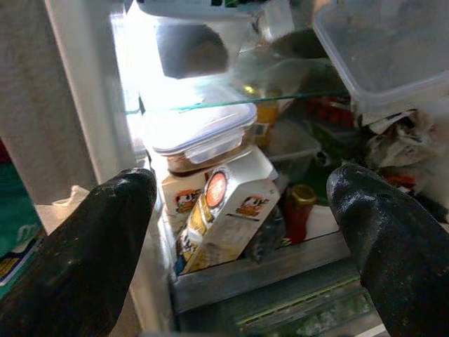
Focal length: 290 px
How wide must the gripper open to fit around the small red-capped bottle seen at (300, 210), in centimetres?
It's about 4.3 centimetres across.
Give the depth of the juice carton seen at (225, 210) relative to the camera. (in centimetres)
It's roughly 35.2 centimetres from the lens.
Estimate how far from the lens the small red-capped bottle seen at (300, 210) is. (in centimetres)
Roughly 41.7 centimetres.
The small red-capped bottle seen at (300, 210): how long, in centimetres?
About 8.8 centimetres.
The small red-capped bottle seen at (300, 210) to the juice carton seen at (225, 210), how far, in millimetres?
128 millimetres
